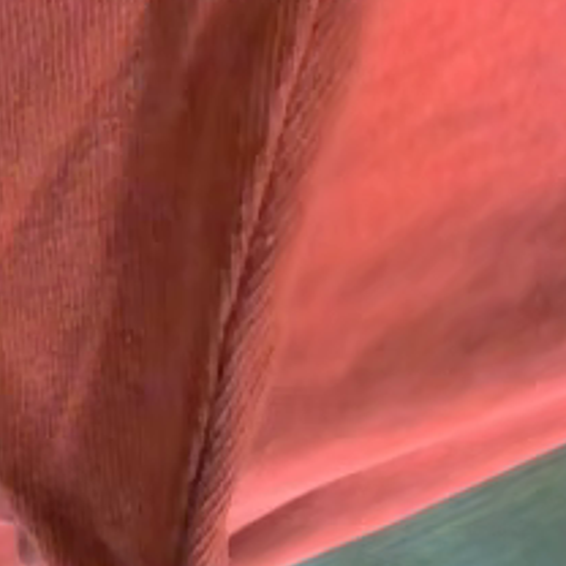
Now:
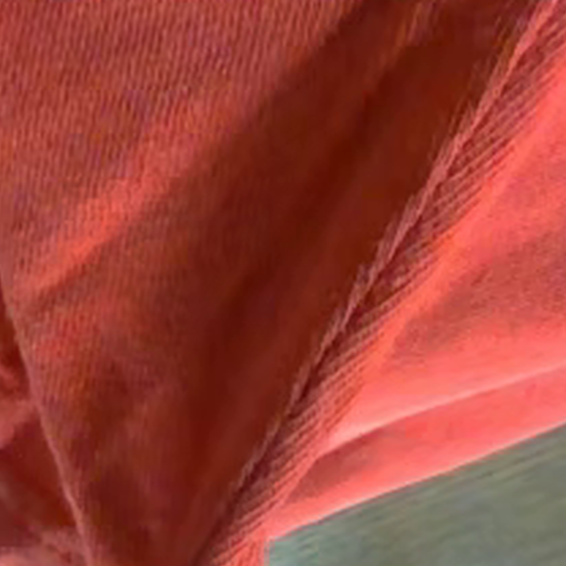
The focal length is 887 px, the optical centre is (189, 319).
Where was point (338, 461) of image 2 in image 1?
[274, 523]
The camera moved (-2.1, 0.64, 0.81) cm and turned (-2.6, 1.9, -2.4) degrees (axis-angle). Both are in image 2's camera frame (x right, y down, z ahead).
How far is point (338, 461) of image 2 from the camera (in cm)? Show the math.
In image 1: (274, 523)
Lens distortion: small
Corrected for the turn = (274, 523) rotated by (2.6, -1.9, 2.4) degrees = (236, 483)
Disparity in x = 236 - 338 = -102 px
Pixels from centre = 236 - 189 = 47 px
Depth = (focal length * move right - pixels from centre * move ahead) / disparity = (887 * (-2.1) - 47 * 0.81) / (-102) = (-1862.7 - 38.07) / (-102) = -1900.77 / (-102) = 18.6 cm
